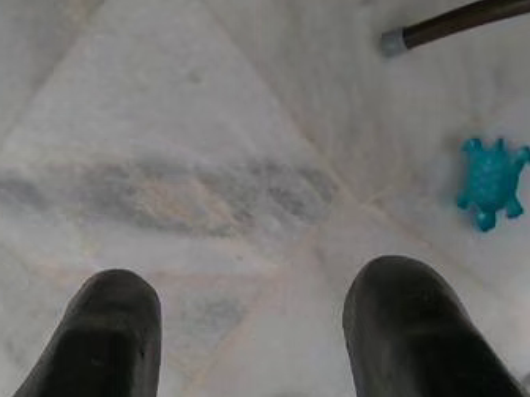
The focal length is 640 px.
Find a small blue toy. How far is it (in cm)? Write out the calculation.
Pixel: (494, 169)
Edges: (490, 228), (501, 137)
Size in the image = √((501 − 490)² + (228 − 137)²) = 92 px
Actual size ≈ 8.9 cm
Distance = focal length × actual size / size in the image = 640 × 8.9 / 92 = 61.9 cm
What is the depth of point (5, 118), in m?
0.678
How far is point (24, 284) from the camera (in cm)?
66.8
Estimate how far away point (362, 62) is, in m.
0.649
